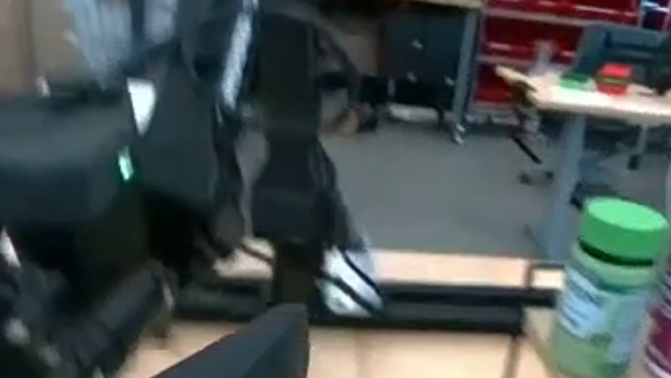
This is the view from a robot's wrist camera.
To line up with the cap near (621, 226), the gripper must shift right.
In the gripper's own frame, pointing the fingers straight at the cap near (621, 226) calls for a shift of 0.088 m to the right and 0.068 m down.
